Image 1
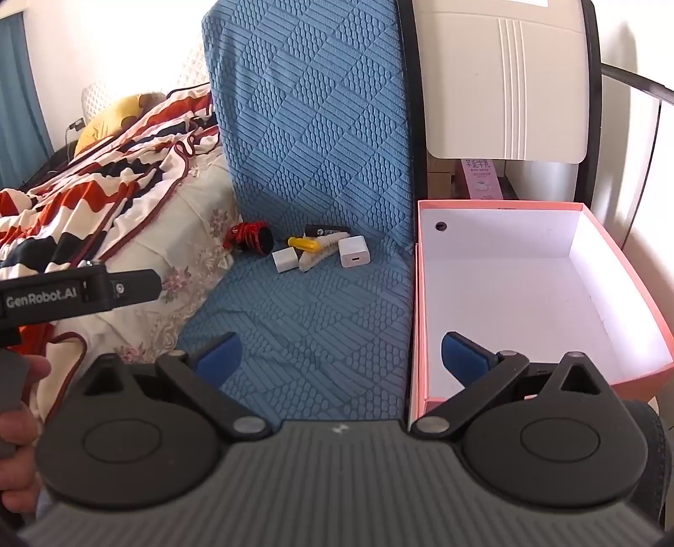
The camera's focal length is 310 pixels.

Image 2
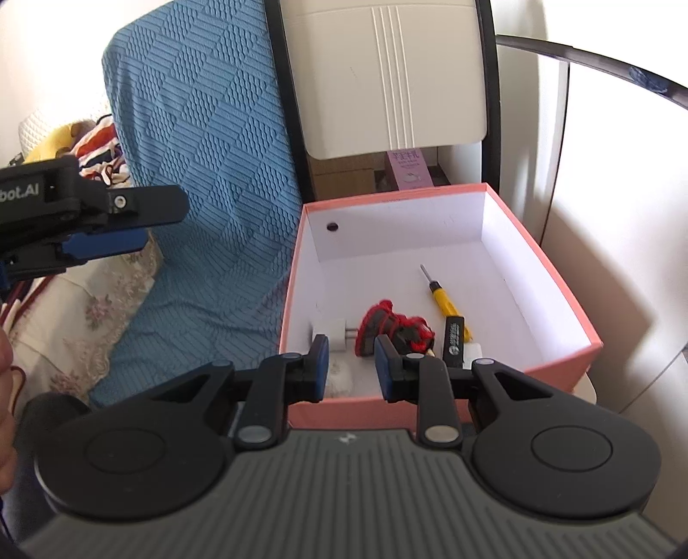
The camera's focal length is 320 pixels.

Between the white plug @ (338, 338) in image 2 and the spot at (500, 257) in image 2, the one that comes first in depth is the white plug @ (338, 338) in image 2.
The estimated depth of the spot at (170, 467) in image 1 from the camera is 4 centimeters.
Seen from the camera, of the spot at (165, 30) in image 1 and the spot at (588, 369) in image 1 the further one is the spot at (165, 30) in image 1.
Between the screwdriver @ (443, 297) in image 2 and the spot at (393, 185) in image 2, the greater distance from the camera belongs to the spot at (393, 185) in image 2.
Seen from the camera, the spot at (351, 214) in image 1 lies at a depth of 58 centimeters.
